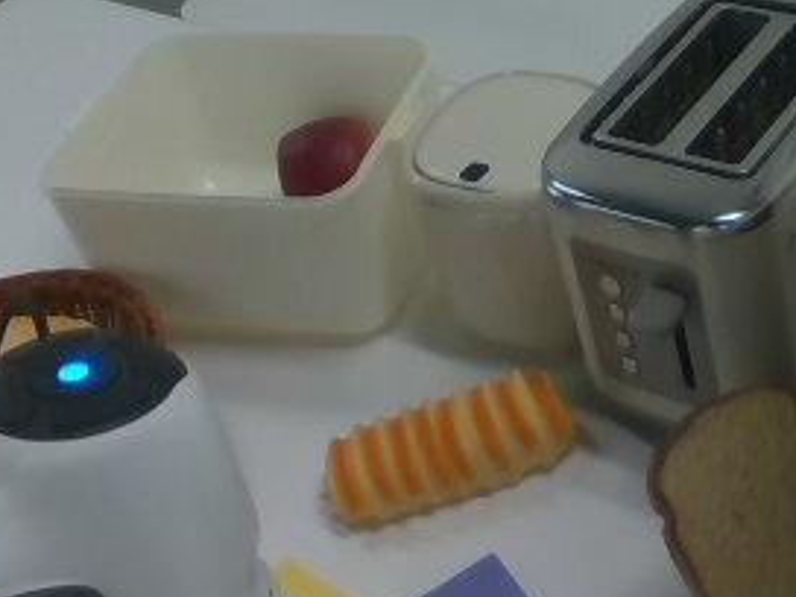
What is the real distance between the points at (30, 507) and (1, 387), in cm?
4.3
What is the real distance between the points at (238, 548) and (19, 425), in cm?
9.5
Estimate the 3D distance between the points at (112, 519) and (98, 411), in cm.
3.6
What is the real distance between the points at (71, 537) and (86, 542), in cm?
0.6
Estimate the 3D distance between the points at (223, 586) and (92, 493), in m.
0.069
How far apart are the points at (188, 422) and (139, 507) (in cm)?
3.2
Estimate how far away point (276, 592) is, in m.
0.668
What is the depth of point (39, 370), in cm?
60.2
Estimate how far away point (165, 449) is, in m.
0.589
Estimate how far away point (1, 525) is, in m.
0.572
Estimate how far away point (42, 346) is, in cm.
61.5
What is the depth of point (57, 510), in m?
0.575
